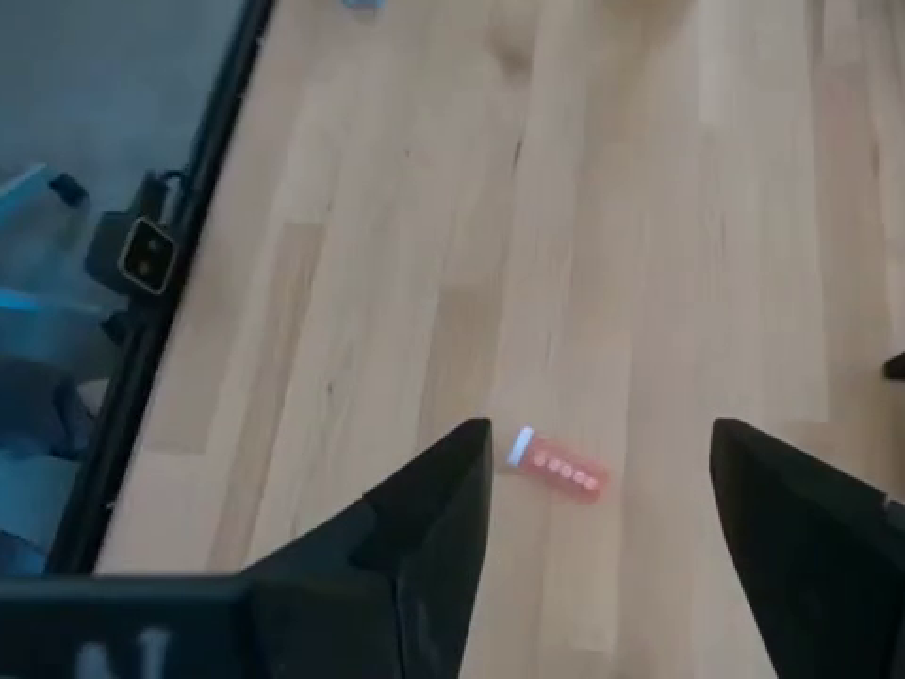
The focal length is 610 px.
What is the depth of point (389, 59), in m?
0.522
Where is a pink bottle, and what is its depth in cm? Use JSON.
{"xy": [545, 461], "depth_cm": 40.9}
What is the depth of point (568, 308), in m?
0.447
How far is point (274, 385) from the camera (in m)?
0.426
